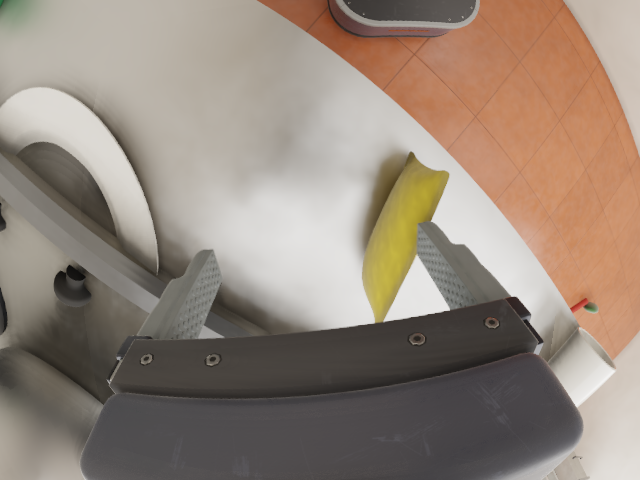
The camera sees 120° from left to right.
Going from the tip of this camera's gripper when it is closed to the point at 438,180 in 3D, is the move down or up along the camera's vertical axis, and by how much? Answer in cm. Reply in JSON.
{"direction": "up", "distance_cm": 3.9}

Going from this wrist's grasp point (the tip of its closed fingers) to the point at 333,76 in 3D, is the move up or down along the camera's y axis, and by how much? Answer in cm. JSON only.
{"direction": "up", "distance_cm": 11.5}

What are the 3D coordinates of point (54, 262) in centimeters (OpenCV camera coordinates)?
(-23.6, 2.0, 19.9)

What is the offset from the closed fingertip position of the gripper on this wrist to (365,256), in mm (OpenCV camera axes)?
(33, 5, 44)

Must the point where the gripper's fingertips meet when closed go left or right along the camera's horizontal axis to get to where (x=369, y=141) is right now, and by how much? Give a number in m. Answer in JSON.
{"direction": "right", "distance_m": 0.036}

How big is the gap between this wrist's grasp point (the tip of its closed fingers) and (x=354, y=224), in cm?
7.5

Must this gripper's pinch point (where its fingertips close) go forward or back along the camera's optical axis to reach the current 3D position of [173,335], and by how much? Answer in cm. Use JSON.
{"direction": "back", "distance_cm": 6.0}

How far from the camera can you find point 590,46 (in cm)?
87.6

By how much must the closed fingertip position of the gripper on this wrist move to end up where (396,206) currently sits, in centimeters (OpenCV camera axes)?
(4.8, -2.7, 1.6)

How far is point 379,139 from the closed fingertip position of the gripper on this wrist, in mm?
97

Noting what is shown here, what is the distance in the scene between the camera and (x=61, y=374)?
0.875 ft

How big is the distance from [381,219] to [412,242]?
3.1 centimetres

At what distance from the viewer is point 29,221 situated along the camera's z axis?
165 mm

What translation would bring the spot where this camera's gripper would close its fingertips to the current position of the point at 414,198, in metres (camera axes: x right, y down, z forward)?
(0.056, -0.030, 0.004)

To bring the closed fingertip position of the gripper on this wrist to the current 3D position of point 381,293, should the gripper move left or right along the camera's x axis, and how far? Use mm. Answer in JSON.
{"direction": "right", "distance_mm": 41}

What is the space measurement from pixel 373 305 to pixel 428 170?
9.4cm

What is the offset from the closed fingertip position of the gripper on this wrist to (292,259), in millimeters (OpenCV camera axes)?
(-20, 9, 79)

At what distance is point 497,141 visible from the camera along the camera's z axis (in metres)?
1.12

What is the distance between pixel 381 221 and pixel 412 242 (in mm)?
29

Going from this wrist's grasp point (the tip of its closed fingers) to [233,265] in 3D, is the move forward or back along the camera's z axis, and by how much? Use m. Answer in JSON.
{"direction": "forward", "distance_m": 0.079}
